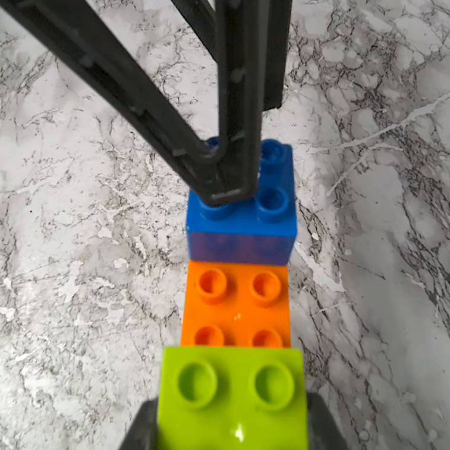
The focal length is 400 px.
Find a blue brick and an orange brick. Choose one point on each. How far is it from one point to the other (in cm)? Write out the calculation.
Blue brick: at (243, 233), depth ≈ 10.9 cm
Orange brick: at (235, 295), depth ≈ 11.4 cm
Offset in the image plane ≈ 1.7 cm
Depth offset = 11.4 - 10.9 = 0.5 cm
Total distance = sqrt(offset in the image plane^2 + depth offset^2) = sqrt(1.7^2 + 0.5^2) = 1.8 cm
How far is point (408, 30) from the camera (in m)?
0.412
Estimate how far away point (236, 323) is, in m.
0.110
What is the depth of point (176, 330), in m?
0.242
